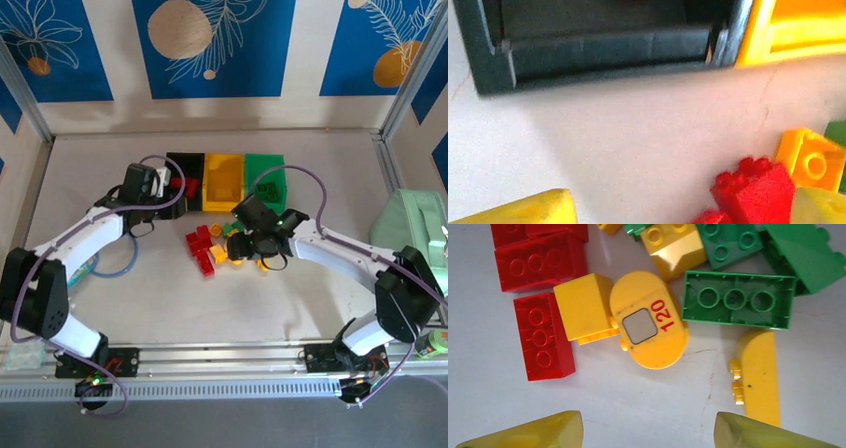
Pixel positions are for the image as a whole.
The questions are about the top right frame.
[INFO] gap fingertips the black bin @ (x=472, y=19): 10.2 cm
